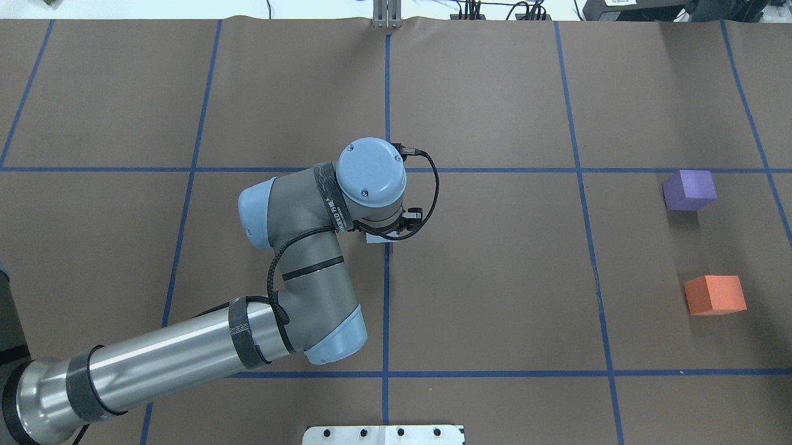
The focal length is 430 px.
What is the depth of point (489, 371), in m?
0.76
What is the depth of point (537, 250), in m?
0.84
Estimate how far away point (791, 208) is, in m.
0.87
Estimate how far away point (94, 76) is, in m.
0.97
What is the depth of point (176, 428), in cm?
71.9
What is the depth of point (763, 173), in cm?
90.2
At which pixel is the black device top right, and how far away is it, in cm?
(594, 10), 115.4 cm
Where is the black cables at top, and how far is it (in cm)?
(468, 10), 113.5 cm
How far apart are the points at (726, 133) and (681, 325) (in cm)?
45.1
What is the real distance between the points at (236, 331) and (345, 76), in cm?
68.5
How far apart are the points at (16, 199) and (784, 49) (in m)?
1.72
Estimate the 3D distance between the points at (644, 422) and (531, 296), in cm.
27.3
